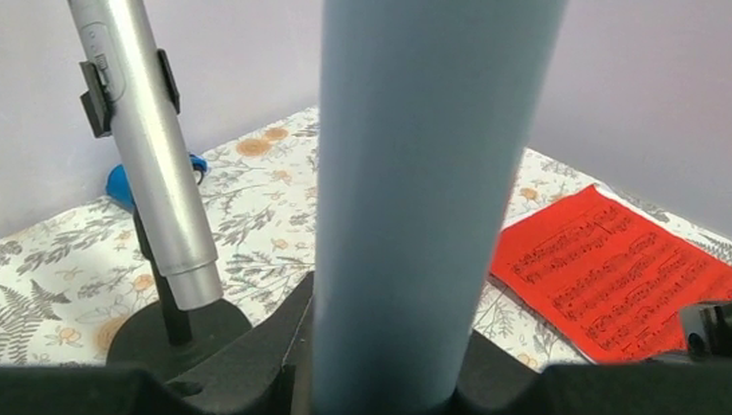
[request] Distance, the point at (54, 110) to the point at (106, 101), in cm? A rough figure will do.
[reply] 30cm.
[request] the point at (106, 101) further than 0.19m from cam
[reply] Yes.
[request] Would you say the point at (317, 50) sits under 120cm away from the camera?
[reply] Yes.
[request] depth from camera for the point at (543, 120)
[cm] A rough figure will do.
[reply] 75cm.
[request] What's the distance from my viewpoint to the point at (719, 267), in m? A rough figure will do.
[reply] 0.55m.
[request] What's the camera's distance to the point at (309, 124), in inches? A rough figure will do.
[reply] 29in.
